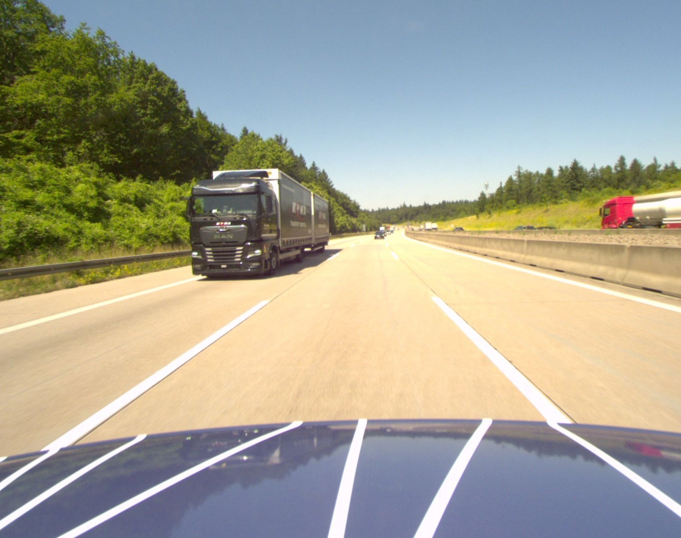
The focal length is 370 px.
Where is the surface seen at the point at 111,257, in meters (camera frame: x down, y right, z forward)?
(-0.58, -9.79, 16.54)

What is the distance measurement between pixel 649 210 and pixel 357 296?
27.5 metres

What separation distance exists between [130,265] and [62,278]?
2884 mm

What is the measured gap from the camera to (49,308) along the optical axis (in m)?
9.45

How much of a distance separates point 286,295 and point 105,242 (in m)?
14.8

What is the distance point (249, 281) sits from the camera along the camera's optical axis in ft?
43.0

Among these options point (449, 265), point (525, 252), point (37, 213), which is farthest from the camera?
point (37, 213)

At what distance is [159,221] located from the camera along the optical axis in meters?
24.2

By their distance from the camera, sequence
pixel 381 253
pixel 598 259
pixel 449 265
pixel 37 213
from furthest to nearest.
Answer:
pixel 381 253
pixel 37 213
pixel 449 265
pixel 598 259

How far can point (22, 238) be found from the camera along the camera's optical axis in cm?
1485

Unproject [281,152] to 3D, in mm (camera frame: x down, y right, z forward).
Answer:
(-14289, -7192, 44431)

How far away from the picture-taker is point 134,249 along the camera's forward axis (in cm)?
2100

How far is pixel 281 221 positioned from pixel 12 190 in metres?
13.0

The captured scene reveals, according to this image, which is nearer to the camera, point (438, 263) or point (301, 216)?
point (438, 263)

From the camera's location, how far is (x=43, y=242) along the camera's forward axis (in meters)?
15.8

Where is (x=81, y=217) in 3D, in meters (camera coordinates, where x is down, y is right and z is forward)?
(-2.84, -13.80, 20.45)

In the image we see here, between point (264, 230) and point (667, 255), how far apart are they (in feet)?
35.8

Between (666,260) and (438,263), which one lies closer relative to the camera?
(666,260)

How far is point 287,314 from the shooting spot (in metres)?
7.66

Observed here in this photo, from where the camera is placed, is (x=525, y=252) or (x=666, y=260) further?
(x=525, y=252)

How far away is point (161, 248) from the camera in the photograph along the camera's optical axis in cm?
2359

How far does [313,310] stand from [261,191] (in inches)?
237

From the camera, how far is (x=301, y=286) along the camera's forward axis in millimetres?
11310
